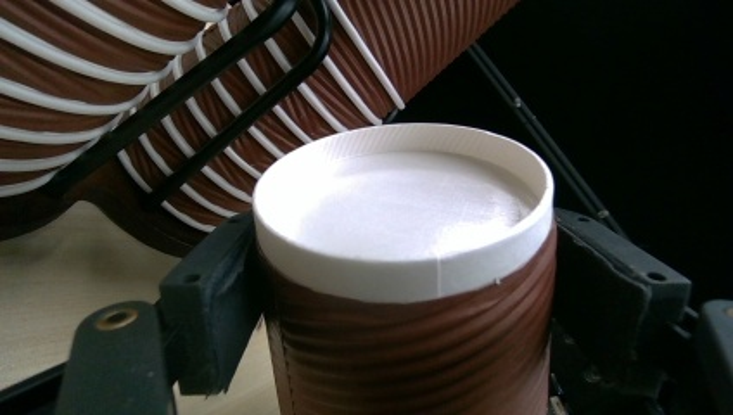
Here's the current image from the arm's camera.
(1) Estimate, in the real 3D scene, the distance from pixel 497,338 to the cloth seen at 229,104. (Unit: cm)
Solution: I don't see the cloth anywhere in the frame.
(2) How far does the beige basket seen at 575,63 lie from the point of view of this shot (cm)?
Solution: The camera can't see the beige basket from here.
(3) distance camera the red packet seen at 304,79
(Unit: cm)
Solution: I can't tell, because I don't see any red packet.
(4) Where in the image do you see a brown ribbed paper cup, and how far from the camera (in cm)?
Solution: 407,344, 6.3cm
